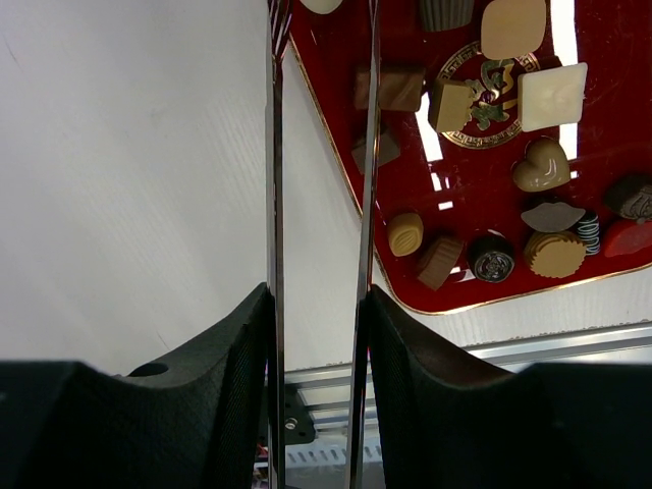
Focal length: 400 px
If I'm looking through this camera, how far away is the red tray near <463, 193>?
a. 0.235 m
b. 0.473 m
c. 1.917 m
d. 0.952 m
a. 0.235 m
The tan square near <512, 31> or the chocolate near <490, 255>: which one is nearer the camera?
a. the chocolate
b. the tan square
b. the tan square
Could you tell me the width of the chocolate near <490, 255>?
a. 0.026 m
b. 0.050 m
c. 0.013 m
a. 0.026 m
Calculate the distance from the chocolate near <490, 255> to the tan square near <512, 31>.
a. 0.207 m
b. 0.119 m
b. 0.119 m
